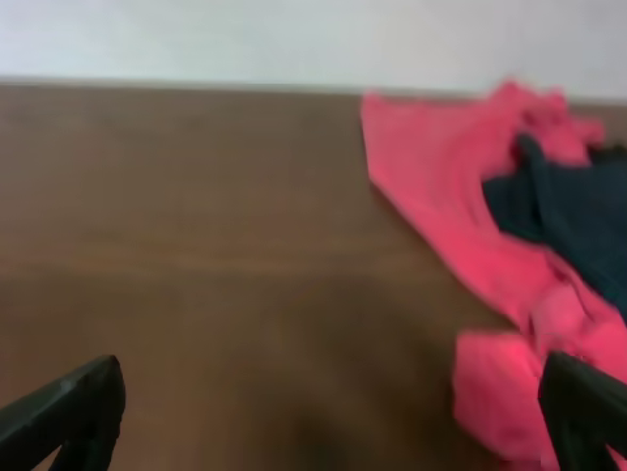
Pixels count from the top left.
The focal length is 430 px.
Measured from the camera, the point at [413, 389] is 10 inches away.
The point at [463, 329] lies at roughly 11 inches from the camera.
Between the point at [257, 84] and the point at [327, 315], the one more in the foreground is the point at [327, 315].
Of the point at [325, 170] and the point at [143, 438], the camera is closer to the point at [143, 438].
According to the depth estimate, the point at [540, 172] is 15 inches from the camera.
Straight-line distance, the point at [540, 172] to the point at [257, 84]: 15 inches.
